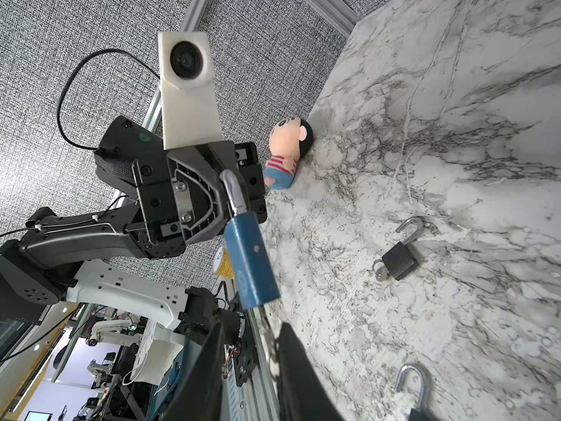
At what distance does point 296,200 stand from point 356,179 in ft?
0.561

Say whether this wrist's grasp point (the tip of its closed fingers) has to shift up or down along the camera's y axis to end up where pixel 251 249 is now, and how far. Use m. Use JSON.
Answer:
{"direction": "up", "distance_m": 0.033}

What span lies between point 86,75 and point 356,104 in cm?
67.0

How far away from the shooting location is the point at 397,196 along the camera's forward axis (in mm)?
327

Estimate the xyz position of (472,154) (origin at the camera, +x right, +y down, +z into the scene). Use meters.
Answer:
(0.198, -0.055, 0.269)

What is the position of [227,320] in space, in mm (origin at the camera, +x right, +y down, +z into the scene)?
(-116, 218, 496)

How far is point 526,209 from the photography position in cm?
21.8

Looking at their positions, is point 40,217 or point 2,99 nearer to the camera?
point 40,217

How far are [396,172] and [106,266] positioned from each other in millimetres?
496

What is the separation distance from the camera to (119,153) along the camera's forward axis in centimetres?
21.0

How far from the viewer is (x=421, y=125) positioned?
337 mm

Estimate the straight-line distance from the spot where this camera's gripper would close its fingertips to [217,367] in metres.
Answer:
0.022

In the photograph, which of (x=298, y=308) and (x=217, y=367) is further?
(x=298, y=308)

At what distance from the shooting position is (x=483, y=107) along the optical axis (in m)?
0.279

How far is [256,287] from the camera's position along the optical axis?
3.47 inches

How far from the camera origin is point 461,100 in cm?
30.3

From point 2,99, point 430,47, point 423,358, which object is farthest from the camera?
point 2,99

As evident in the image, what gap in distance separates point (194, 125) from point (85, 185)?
2.180ft

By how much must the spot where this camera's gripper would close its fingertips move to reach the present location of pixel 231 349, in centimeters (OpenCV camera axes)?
(-9.9, 23.7, 41.9)

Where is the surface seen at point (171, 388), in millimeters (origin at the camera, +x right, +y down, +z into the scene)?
(-347, 523, 719)

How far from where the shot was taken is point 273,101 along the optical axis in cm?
71.7

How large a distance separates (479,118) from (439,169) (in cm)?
6.0

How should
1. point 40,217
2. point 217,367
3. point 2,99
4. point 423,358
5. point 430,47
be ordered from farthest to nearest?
1. point 2,99
2. point 430,47
3. point 40,217
4. point 423,358
5. point 217,367

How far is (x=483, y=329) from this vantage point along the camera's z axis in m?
0.211

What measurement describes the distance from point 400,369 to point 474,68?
0.328 meters

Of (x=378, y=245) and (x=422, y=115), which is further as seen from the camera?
(x=422, y=115)

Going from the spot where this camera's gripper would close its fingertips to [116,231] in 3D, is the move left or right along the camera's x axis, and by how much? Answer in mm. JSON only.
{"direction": "left", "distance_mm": 201}
